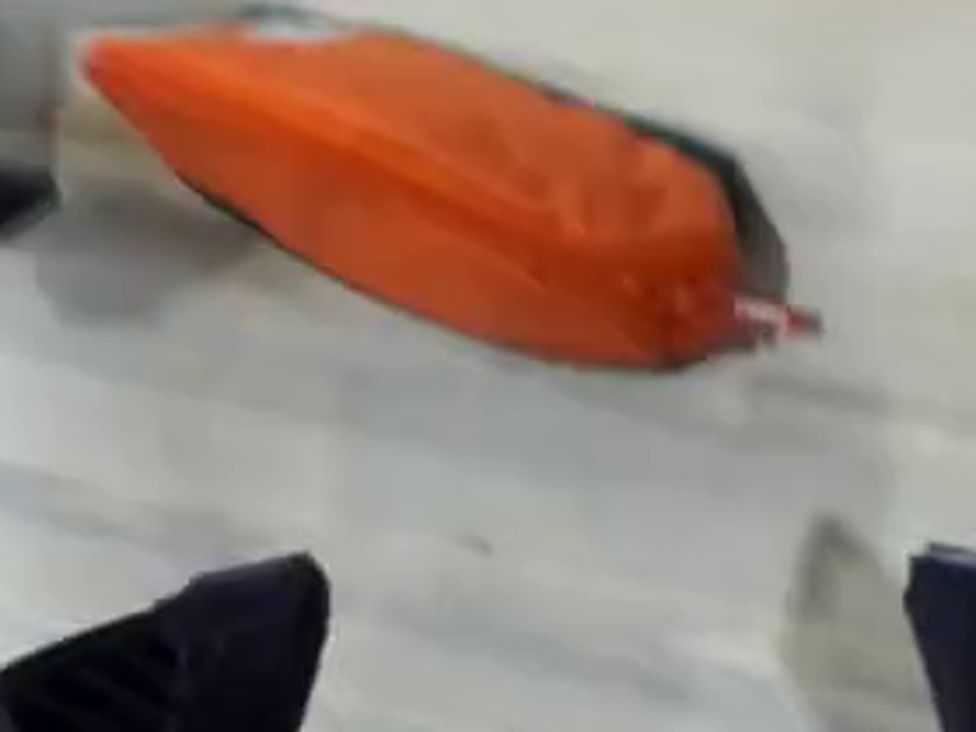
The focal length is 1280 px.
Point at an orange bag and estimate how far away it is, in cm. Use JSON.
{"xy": [512, 215], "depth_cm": 36.7}
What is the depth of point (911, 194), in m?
0.41
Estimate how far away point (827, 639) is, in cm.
42.8
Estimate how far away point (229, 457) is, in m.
0.51
